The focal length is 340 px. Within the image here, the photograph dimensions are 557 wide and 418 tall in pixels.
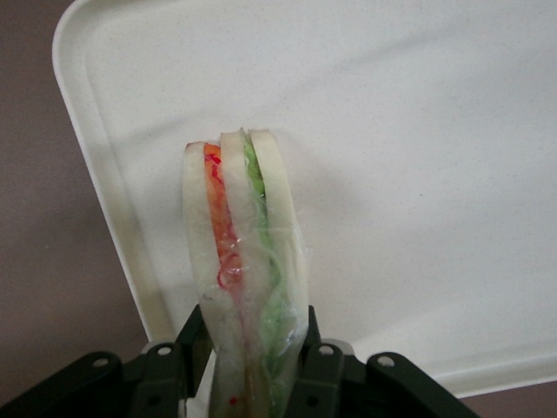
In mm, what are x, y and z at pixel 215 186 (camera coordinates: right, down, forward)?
(-26, -9, 142)

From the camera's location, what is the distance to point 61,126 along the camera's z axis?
0.628 feet

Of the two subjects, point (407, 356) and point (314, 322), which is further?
point (407, 356)

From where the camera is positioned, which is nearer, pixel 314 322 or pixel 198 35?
pixel 314 322

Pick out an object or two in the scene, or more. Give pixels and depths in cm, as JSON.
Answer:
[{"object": "tray", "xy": [419, 129], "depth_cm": 18.6}, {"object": "sandwich", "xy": [242, 261], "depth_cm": 13.3}]

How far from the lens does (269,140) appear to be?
0.527ft

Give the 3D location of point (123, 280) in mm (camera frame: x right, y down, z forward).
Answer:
(-96, 44, 210)

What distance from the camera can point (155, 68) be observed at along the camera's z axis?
0.182m

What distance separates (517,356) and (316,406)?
0.654 ft

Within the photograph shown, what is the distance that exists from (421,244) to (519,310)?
0.254ft

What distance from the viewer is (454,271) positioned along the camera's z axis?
20.3cm

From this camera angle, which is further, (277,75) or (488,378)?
(488,378)

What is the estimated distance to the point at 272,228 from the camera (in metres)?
0.137

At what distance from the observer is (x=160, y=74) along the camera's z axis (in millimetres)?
183

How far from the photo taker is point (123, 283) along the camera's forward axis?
0.210m

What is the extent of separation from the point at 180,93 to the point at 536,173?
20.3cm

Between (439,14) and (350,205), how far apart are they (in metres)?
0.109

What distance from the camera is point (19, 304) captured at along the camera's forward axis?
0.215 m
